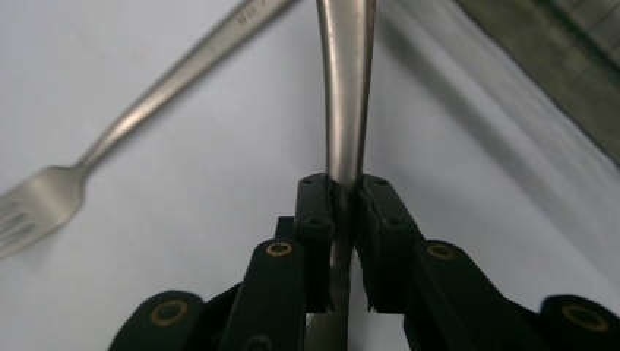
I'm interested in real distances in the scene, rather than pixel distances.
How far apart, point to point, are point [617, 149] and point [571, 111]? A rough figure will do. 2 cm.
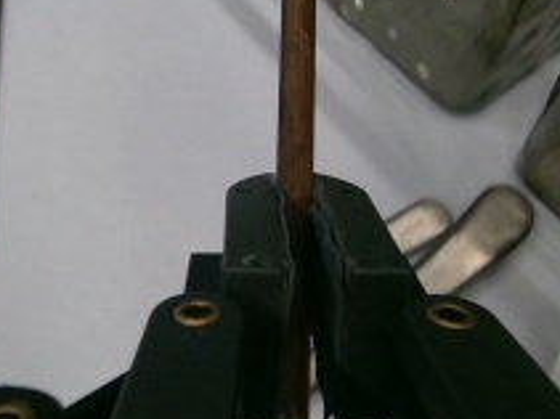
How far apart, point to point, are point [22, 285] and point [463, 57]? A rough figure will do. 16 cm.
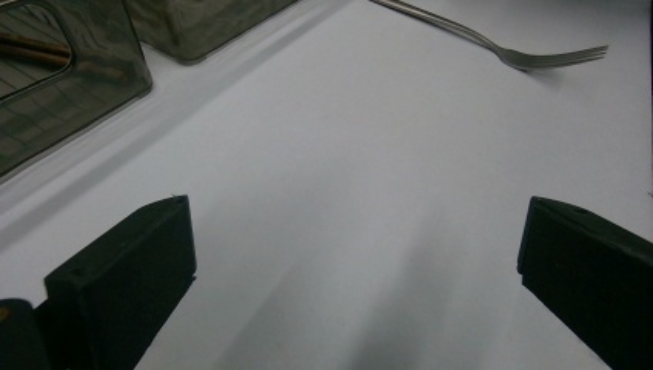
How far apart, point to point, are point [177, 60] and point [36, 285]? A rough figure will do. 15 cm.
